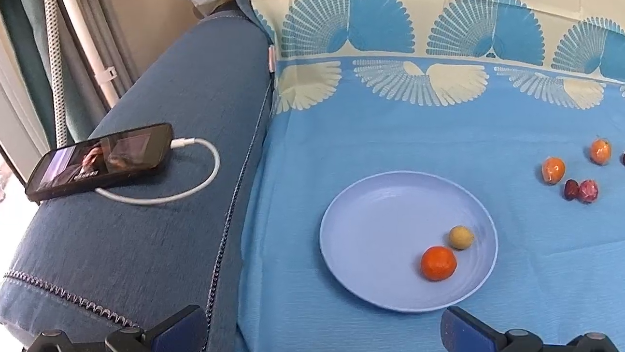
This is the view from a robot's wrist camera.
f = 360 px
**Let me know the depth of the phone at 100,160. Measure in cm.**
29.0 cm

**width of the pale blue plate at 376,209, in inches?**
7.9 in

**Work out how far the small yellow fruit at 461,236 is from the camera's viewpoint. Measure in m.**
0.382 m

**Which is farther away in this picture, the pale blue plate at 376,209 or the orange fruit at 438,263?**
the pale blue plate

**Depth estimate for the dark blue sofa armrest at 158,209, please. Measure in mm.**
290 mm

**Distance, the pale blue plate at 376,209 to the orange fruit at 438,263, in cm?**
11.5 cm

